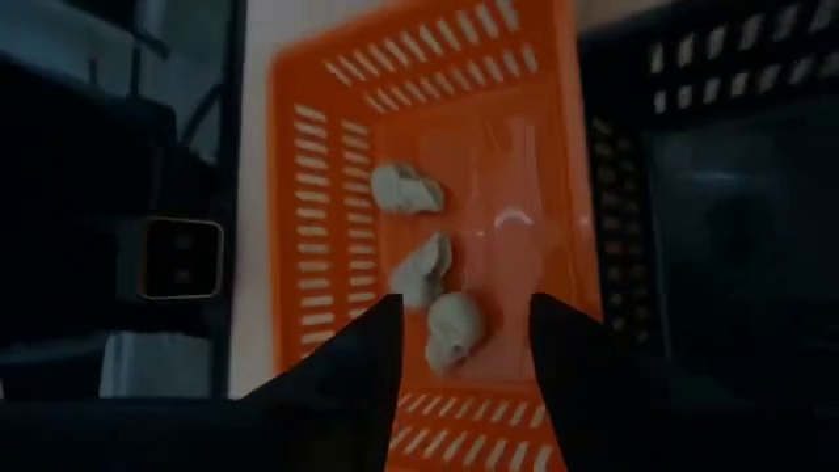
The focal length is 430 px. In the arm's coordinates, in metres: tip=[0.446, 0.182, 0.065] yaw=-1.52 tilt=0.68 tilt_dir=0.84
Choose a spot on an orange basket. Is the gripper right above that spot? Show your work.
Orange basket: at (435, 87)
Where the gripper would land: (533, 302)
Error right in the image ~ -0.035 m
Error up in the image ~ 0.088 m
Image right, in the arm's axes = (cos(yaw), sin(yaw)) = (cos(-1.52), sin(-1.52)) = (0.051, -0.999)
Image up, in the arm's axes = (-sin(yaw), cos(yaw)) = (0.999, 0.051)
Move = error right * image right + error up * image up = -0.035 * (0.051, -0.999) + 0.088 * (0.999, 0.051) = (0.086, 0.039) m
Target = tip + move = (0.446, 0.182) + (0.086, 0.039) = (0.532, 0.221) m
Distance to move = sqrt(0.086**2 + 0.039**2) = 0.094 m
Lined up (within 0.02 m)? 0.094 >= 0.02, so no
